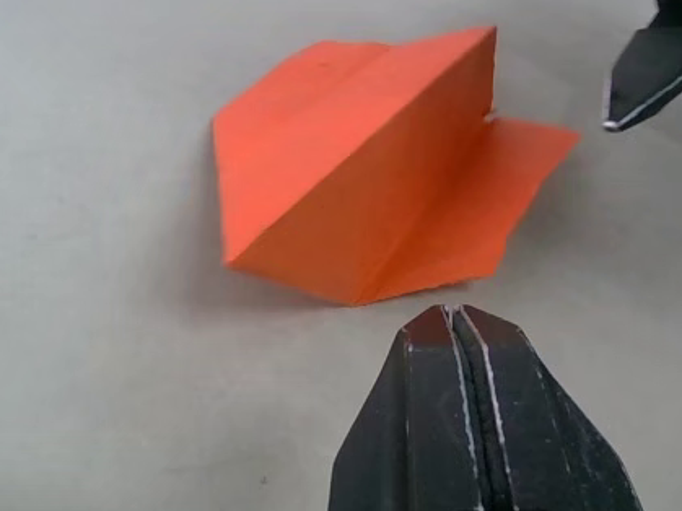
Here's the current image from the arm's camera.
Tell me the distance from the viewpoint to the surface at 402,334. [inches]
About 3 inches.
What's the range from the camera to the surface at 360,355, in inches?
About 7 inches.
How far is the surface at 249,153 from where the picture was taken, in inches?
About 7 inches.
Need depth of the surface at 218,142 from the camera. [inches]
About 8 inches.
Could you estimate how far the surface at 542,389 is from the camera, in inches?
About 3 inches.
